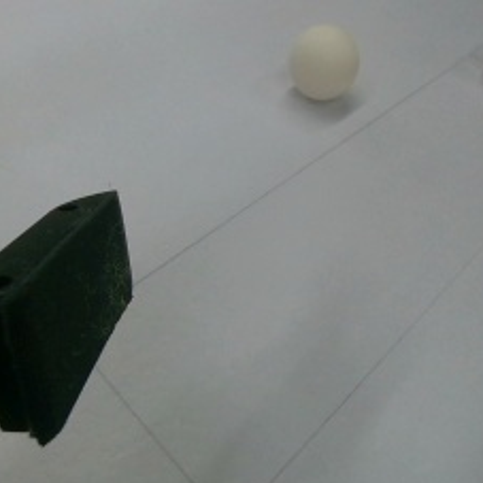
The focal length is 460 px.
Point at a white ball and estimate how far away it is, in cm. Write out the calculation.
Pixel: (326, 52)
Opposite edges: (290, 62), (358, 62)
Size in pixels = 358 - 290 = 68 px
True size ≈ 3.7 cm
Depth = focal length × true size / size in pixels = 460 × 3.7 / 68 = 25.0 cm
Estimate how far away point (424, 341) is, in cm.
18.1
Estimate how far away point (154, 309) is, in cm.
18.1
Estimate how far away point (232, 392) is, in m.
0.163
